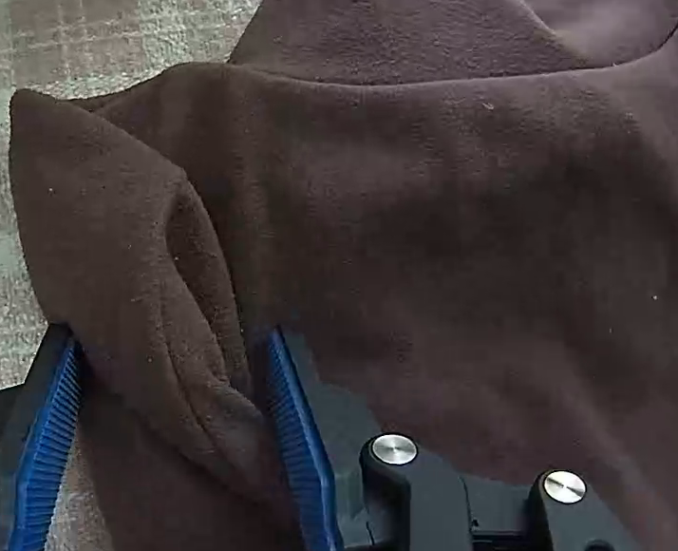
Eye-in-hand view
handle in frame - no
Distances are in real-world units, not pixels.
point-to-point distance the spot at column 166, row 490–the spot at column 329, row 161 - 7.1 cm
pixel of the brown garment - column 470, row 161
